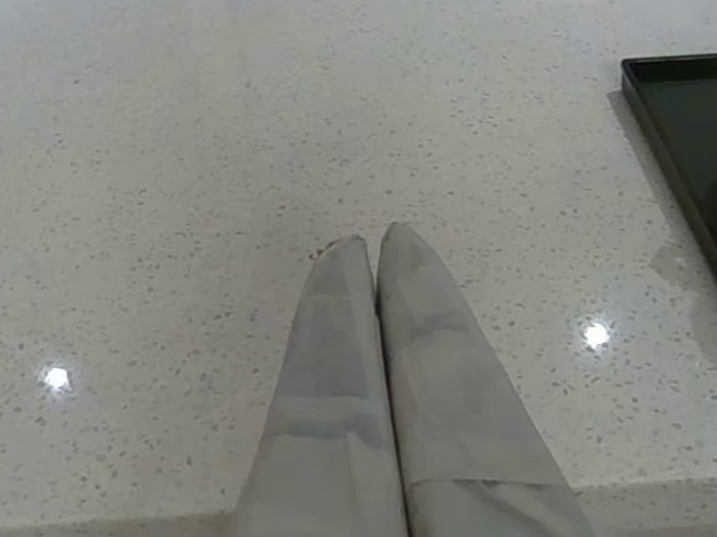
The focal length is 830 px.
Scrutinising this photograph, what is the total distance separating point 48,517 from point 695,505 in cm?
27.9

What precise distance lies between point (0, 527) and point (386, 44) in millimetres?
439

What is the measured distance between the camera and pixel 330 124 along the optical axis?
56.2 centimetres

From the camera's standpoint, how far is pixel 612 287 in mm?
435

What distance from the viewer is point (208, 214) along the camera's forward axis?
499mm

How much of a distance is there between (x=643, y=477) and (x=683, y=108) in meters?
0.28

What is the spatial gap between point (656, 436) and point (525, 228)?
14.7 cm

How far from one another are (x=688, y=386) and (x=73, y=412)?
0.29m

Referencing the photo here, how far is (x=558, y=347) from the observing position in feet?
1.33

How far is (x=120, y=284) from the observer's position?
45.9 cm

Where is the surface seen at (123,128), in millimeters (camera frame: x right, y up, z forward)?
(-166, 97, 574)

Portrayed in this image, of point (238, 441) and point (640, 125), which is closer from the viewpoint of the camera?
point (238, 441)

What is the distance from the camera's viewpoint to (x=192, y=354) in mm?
418

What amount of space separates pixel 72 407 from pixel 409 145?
0.873 ft

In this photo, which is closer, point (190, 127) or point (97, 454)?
point (97, 454)

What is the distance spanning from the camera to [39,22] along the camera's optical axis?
707 mm

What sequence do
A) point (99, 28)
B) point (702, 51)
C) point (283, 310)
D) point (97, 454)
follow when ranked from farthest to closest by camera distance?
point (99, 28)
point (702, 51)
point (283, 310)
point (97, 454)

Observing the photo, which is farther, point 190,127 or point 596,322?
point 190,127

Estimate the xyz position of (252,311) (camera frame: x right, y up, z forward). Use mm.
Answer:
(-58, -23, 437)

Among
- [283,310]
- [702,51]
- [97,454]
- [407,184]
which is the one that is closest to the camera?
[97,454]

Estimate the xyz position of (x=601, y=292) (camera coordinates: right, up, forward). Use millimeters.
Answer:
(121, -13, 432)

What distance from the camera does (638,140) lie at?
0.53m

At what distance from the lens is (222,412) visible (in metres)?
0.39
